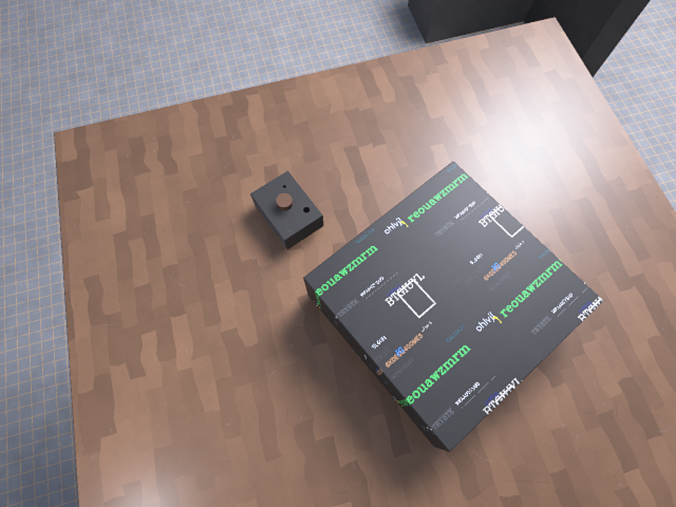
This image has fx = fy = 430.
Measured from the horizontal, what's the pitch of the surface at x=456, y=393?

about 0°

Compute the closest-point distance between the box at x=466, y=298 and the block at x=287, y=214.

about 6.3 cm

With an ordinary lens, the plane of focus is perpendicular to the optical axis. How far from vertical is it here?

about 70°

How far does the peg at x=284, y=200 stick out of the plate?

about 1.0 cm

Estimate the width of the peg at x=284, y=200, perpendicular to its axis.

about 2.1 cm

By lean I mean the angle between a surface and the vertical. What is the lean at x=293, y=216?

about 89°

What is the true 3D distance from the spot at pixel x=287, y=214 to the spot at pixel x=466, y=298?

about 24.4 cm

